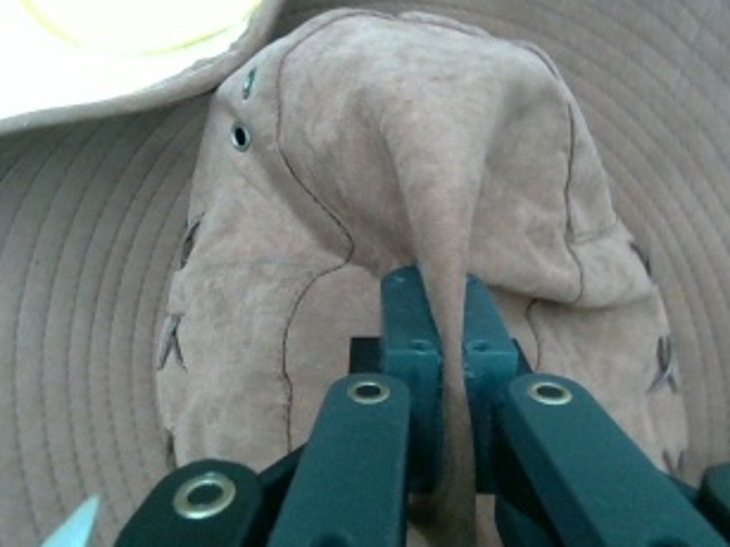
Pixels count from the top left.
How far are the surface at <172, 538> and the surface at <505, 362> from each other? About 51 mm apart.
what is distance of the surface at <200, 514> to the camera The camera is 54 mm from the surface at <200, 514>.
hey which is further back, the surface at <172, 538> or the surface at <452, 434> The surface at <452, 434> is farther.
